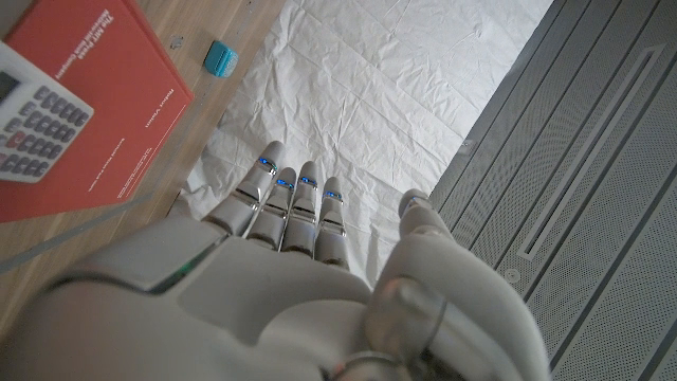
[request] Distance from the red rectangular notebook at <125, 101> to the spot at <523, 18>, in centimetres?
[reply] 133.2 centimetres
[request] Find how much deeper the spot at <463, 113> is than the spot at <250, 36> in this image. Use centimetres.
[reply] 39.1 centimetres
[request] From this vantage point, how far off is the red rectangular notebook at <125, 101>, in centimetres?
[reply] 19.9 centimetres
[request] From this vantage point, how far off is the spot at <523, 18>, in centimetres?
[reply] 94.3 centimetres
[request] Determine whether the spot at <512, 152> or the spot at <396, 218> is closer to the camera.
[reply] the spot at <396, 218>
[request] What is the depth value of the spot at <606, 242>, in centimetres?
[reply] 103.3 centimetres
